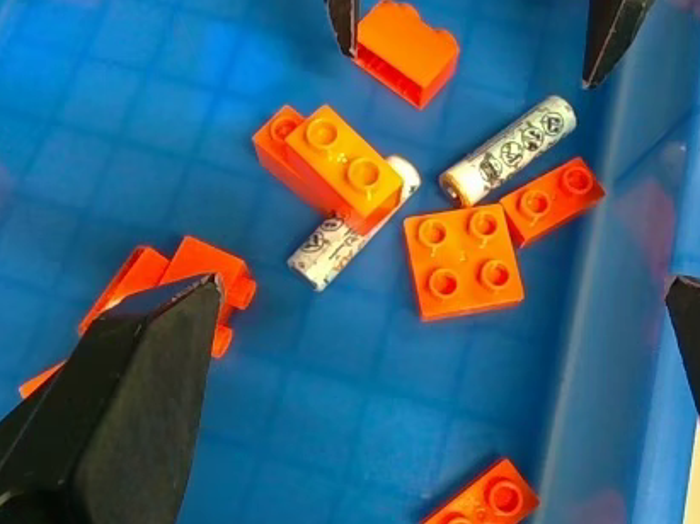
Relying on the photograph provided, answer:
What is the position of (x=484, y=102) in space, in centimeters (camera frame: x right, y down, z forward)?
(4.4, -5.2, 21.7)

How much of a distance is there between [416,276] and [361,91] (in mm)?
67

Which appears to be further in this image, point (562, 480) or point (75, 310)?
point (75, 310)

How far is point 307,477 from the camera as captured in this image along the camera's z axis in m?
0.187

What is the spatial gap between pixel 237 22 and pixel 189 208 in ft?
0.219

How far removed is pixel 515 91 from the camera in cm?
21.8

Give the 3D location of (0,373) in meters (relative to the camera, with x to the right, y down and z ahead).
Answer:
(-0.099, 0.032, 0.197)

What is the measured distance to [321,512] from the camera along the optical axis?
0.185 metres

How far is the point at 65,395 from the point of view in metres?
0.069

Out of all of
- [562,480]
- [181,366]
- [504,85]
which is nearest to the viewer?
[181,366]

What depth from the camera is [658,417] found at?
133 millimetres

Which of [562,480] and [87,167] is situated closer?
[562,480]

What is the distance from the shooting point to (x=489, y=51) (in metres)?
0.222

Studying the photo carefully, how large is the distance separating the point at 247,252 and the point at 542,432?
101mm

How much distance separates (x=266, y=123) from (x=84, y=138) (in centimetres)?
6.1

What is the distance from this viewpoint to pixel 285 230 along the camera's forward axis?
20.7cm

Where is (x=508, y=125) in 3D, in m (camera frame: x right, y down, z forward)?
(0.051, -0.044, 0.215)

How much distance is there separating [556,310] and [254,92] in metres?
0.117

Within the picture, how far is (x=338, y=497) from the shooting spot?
0.609 feet

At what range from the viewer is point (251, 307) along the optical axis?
0.201 m

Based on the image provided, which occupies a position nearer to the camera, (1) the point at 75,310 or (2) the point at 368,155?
(2) the point at 368,155

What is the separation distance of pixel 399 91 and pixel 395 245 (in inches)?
2.03

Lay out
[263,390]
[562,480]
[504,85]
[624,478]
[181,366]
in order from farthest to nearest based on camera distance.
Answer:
[504,85] → [263,390] → [562,480] → [624,478] → [181,366]
